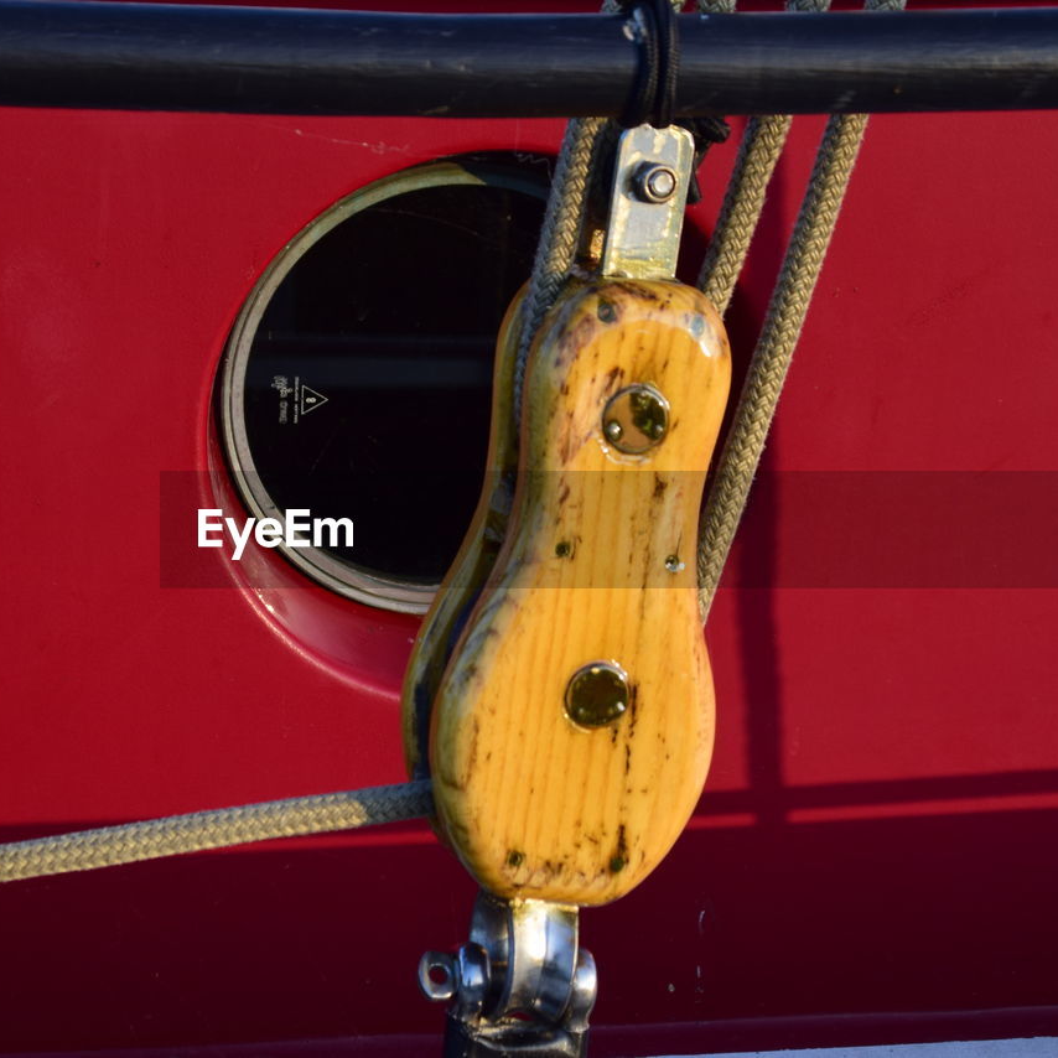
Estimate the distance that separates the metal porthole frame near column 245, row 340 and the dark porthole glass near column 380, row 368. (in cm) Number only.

6.3

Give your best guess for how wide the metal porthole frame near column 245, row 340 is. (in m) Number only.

0.178

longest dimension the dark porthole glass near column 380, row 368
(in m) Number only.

0.198

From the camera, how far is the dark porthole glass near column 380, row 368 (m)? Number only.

1.121

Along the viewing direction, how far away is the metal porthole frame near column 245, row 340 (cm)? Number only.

111.1

